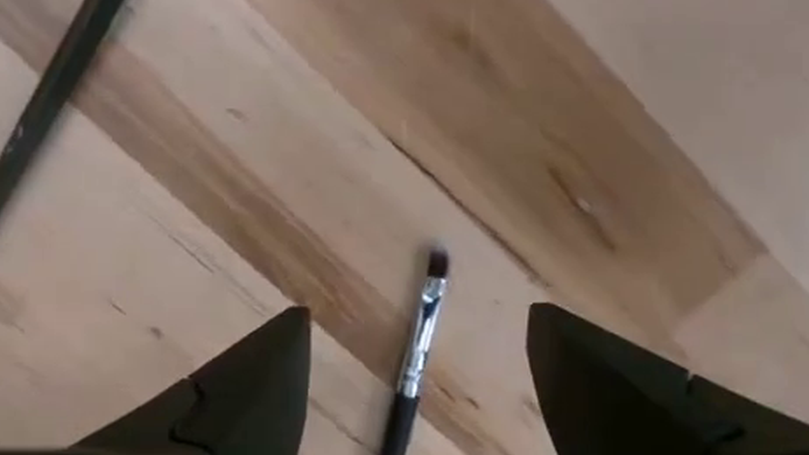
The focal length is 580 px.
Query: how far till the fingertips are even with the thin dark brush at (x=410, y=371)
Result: 2.5 centimeters.
